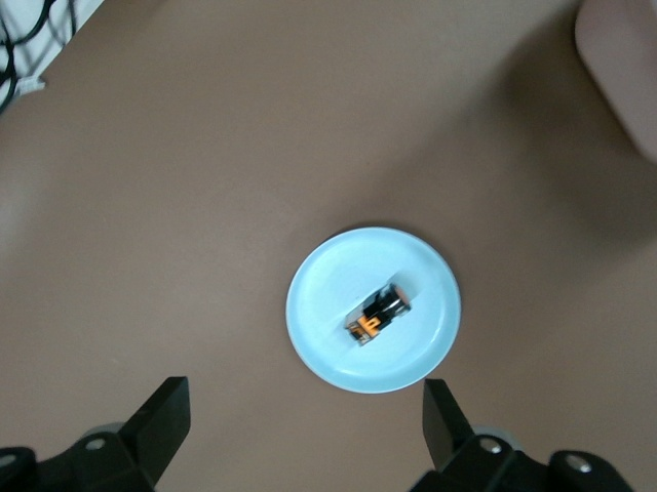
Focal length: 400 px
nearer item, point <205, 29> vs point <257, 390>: point <205, 29>
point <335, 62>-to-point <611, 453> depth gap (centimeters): 6.7
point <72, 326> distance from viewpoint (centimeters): 45.4
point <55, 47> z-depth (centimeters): 39.4
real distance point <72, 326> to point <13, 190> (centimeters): 16.2
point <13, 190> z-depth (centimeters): 42.8
